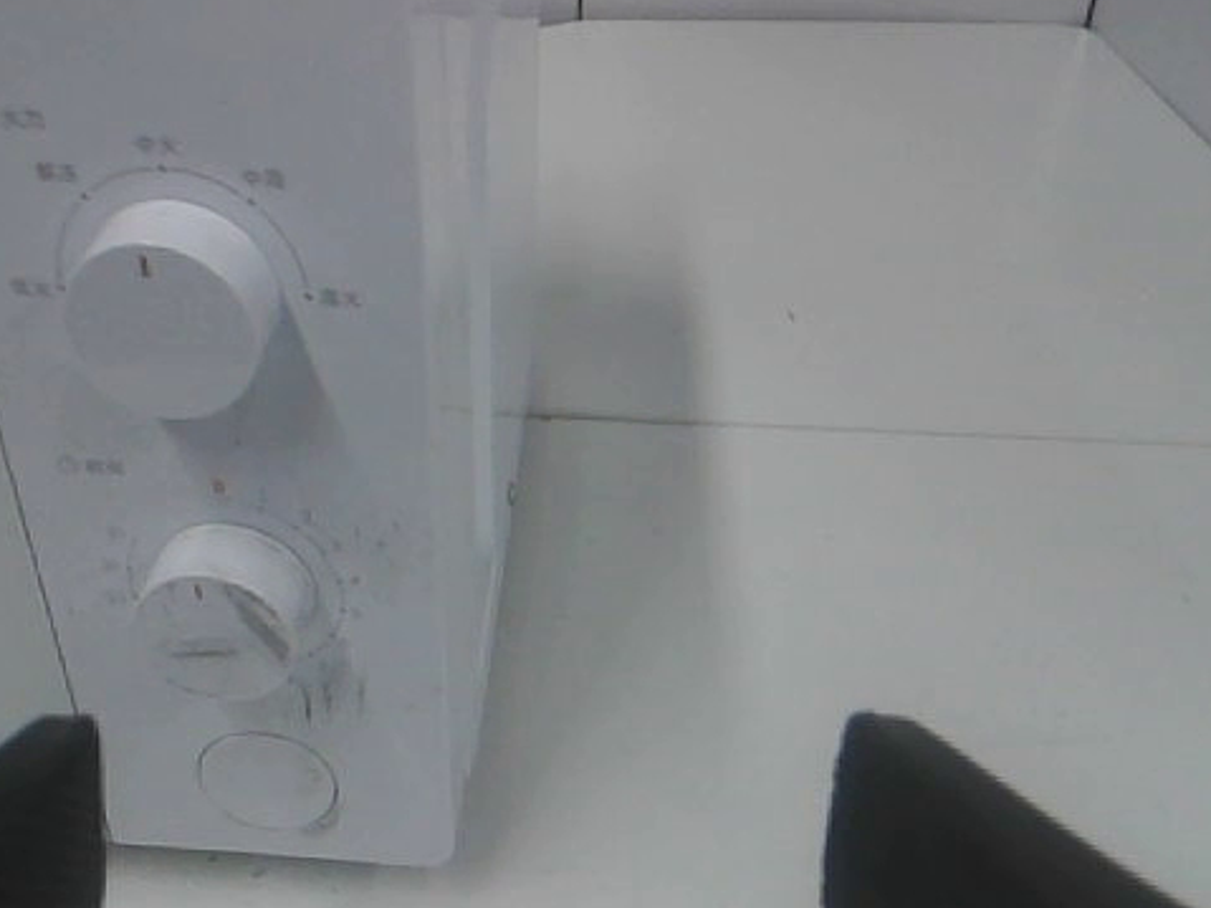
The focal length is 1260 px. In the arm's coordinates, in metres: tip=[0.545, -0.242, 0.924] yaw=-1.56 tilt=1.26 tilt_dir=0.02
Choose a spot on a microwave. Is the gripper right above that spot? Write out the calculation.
Microwave: at (97, 246)
Spot straight below the gripper: below the image
Gap right in the image ~ -0.067 m
Gap up in the image ~ 0.134 m
Image right, in the arm's axes = (cos(yaw), sin(yaw)) = (cos(-1.56), sin(-1.56)) = (0.011, -1.000)
Image up, in the arm's axes = (-sin(yaw), cos(yaw)) = (1.000, 0.011)
Move = gap right * image right + gap up * image up = -0.067 * (0.011, -1.000) + 0.134 * (1.000, 0.011) = (0.133, 0.068) m
New position = tip + move = (0.545, -0.242) + (0.133, 0.068) = (0.678, -0.174) m
Distance to move = sqrt(0.133**2 + 0.068**2) = 0.149 m
Lined up (within 0.02 m)? 0.149 >= 0.02, so no
